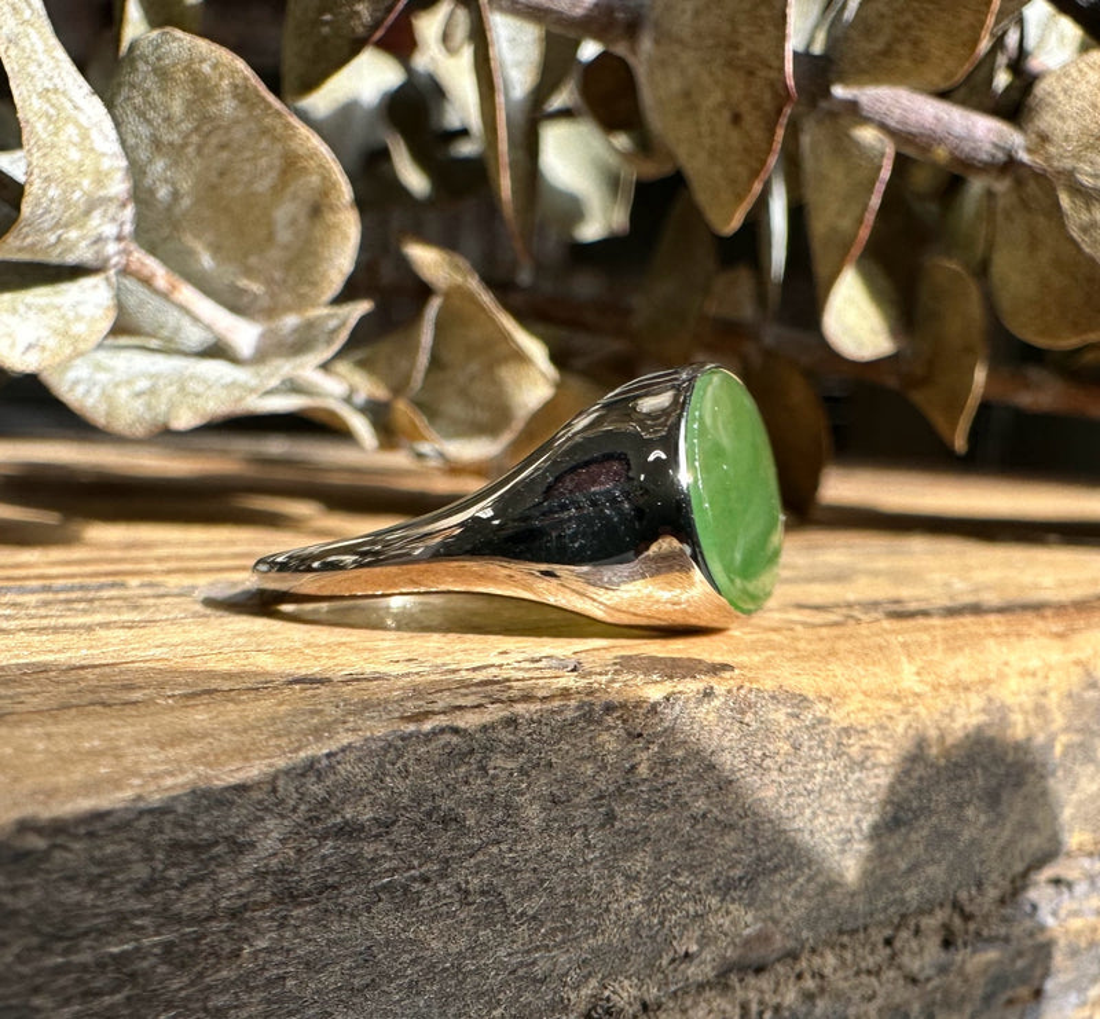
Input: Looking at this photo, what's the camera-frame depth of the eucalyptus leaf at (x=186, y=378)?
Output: 10.3 cm
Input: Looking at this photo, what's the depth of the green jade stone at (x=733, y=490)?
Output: 9.1 cm
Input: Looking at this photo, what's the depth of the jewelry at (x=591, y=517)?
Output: 8.8 cm
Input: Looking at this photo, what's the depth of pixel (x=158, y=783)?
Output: 6.8 cm
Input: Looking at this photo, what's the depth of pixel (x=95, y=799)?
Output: 6.6 cm
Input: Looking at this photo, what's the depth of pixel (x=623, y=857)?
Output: 7.8 cm
